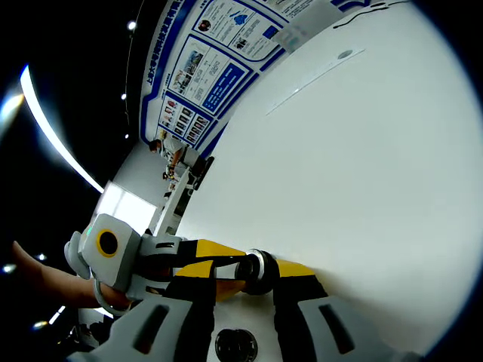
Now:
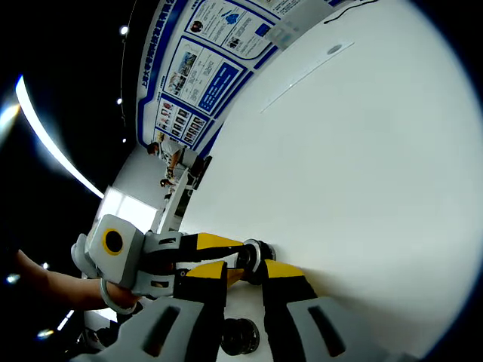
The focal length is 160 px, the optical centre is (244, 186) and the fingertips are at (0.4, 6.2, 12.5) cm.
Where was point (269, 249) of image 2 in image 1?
[273, 259]
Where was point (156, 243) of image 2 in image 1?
[153, 246]
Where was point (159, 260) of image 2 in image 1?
[155, 265]
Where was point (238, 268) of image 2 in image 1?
[239, 280]
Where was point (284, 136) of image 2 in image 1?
[290, 141]
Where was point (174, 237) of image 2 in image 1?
[172, 242]
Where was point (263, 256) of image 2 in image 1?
[267, 267]
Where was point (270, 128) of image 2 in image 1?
[275, 132]
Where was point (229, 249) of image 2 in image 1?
[230, 258]
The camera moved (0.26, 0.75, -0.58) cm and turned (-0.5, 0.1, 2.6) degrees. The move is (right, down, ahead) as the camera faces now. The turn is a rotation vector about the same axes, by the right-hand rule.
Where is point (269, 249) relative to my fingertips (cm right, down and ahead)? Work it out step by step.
Same point in image 1: (273, 259)
Lens distortion: small
With the camera's turn undone = (273, 259) rotated by (0.5, -0.1, -2.6) degrees = (276, 256)
Shift in x = 276 − 269 = 7 px, too small to triangulate
Depth by eye ≈ 13.1 cm
Right of the camera ≈ 2.1 cm
Down from the camera ≈ 5.5 cm
From the fingertips = (right, down, depth) − fingertips = (2.1, 5.5, 13.1) − (0.4, 6.2, 12.5) = (1.7, -0.7, 0.6) cm
Between the fingers? maybe
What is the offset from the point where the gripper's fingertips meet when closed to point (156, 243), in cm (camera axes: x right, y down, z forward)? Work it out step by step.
Same point in image 1: (153, 246)
Lens distortion: too large to triangulate
Depth by eye ≈ 15.3 cm
Right of the camera ≈ -10.0 cm
Down from the camera ≈ 6.5 cm
From the fingertips = (right, down, depth) − fingertips = (-10.0, 6.5, 15.3) − (0.4, 6.2, 12.5) = (-10.4, 0.3, 2.8) cm
Between the fingers? no
